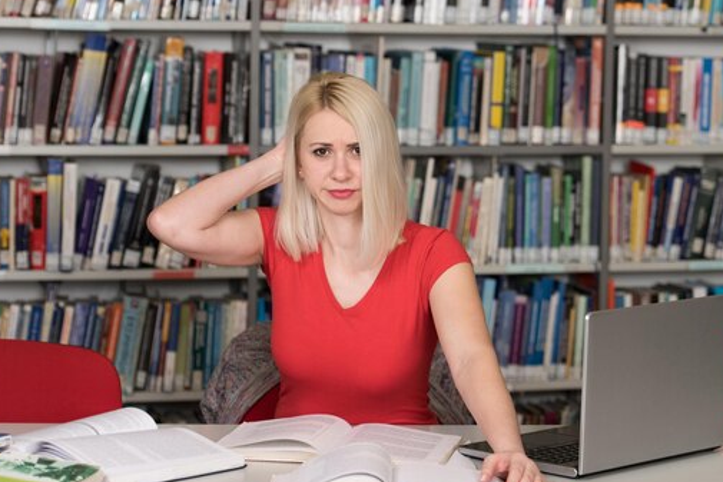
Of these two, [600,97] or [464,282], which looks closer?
[464,282]

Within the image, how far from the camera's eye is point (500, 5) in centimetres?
381

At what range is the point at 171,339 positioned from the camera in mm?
3771

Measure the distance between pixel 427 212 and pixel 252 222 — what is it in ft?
4.30

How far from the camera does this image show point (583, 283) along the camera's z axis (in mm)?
4077

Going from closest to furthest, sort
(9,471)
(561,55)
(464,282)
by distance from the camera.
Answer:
(9,471) < (464,282) < (561,55)

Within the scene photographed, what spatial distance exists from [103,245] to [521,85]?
51.0 inches

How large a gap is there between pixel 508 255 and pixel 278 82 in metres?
0.85

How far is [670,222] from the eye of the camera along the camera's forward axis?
3984 mm

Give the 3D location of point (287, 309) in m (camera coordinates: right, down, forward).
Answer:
(-0.14, 0.13, 2.50)

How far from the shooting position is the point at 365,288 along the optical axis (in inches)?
98.2

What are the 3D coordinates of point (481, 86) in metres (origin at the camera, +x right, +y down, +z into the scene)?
(0.35, -0.45, 3.83)

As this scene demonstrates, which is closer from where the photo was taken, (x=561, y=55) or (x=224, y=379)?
(x=224, y=379)

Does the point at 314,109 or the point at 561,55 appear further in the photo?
the point at 561,55

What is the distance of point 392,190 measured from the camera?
2467mm

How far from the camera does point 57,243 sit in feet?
12.1

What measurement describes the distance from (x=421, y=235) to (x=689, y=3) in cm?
180

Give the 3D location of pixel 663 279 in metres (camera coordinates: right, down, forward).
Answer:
(0.98, 0.13, 4.25)

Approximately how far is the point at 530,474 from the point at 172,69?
2173 millimetres

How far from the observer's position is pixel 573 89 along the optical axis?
3.86 meters

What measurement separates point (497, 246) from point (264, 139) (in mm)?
766

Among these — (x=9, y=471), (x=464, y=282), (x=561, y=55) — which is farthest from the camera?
(x=561, y=55)

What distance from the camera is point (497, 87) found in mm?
3827
